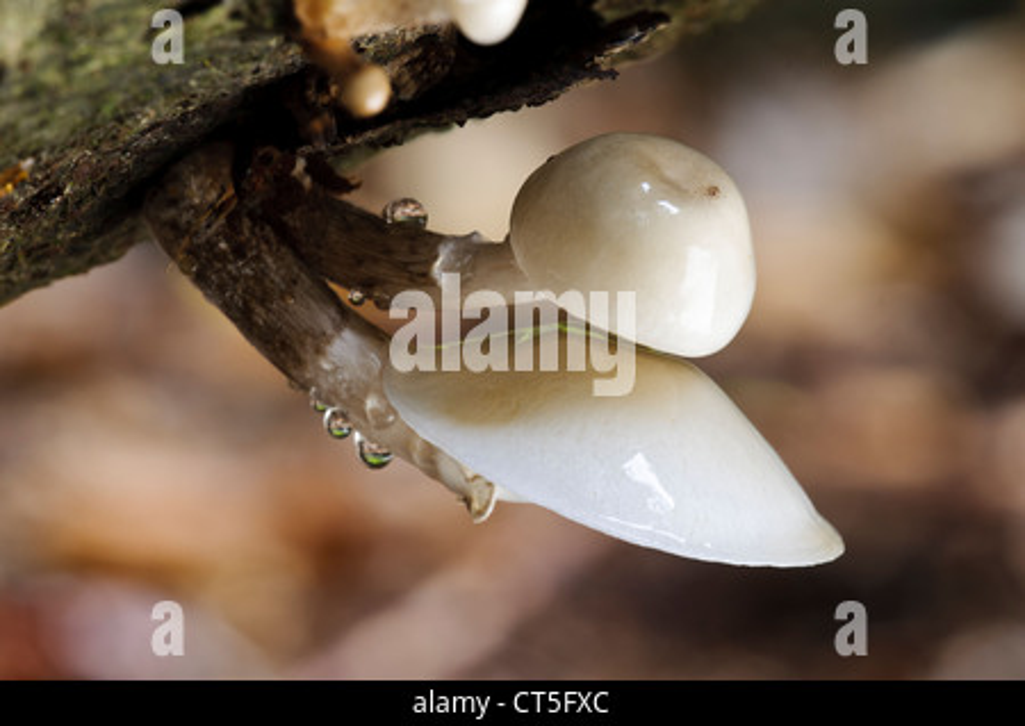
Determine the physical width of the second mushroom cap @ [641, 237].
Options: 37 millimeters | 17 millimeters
17 millimeters
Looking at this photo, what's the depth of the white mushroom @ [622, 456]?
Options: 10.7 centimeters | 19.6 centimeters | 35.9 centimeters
10.7 centimeters
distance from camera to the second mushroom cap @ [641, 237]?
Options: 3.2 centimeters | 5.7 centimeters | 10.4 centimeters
10.4 centimeters
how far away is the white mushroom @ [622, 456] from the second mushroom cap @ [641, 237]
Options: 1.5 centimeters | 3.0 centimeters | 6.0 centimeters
1.5 centimeters
